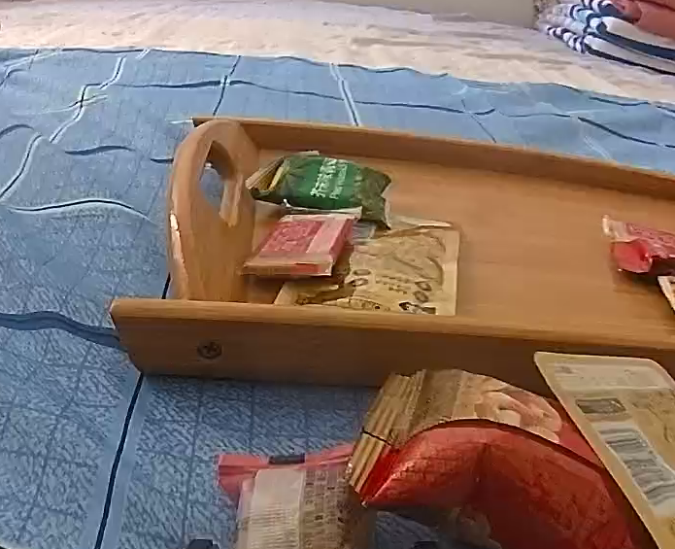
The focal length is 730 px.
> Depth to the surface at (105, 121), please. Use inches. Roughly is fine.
~19 inches
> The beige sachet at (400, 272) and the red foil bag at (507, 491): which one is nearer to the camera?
the red foil bag
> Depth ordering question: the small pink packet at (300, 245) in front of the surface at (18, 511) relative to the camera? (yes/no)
no
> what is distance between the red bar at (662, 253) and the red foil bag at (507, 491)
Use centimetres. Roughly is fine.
~22 centimetres
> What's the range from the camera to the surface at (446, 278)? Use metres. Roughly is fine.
~0.29 metres
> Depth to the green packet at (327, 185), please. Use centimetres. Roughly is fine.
~35 centimetres
